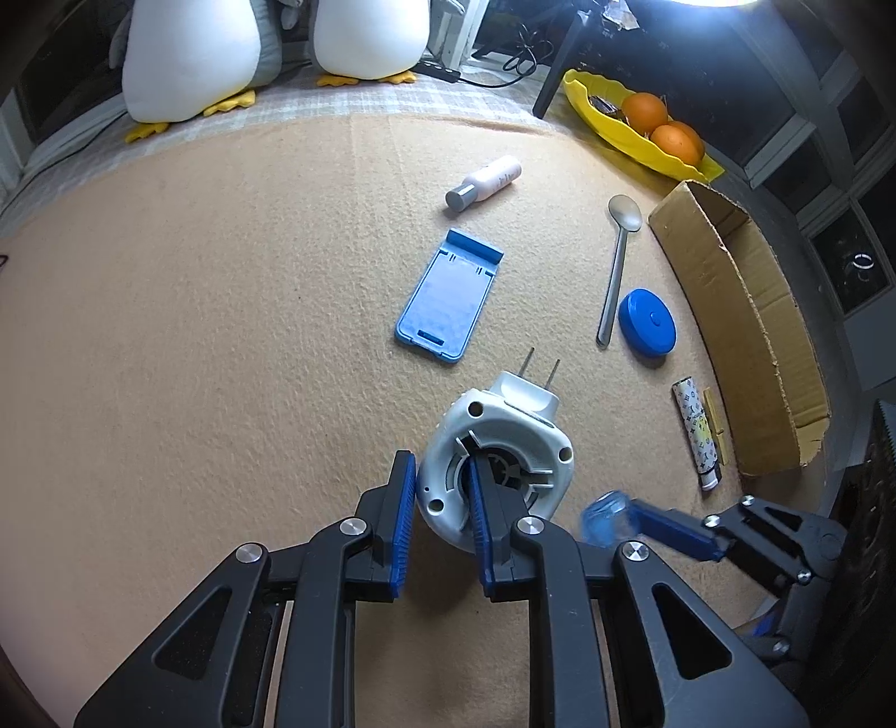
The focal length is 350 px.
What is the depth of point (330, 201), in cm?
19.1
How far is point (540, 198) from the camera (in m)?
0.23
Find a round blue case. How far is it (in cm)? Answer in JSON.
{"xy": [647, 322], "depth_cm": 19.9}
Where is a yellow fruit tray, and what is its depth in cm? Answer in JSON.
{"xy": [605, 129], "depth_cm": 27.3}
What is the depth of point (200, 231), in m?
0.17
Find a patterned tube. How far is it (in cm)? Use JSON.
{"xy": [698, 434], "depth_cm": 18.5}
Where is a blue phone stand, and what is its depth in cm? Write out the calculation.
Location: (448, 297)
Opposite edges: (419, 281), (482, 309)
Size in pixels = sqrt((482 - 419)**2 + (309 - 281)**2) = 69 px
True size ~ 3.7 cm
Distance from the camera = focal length * true size / size in pixels = 350 * 3.7 / 69 = 18.8 cm
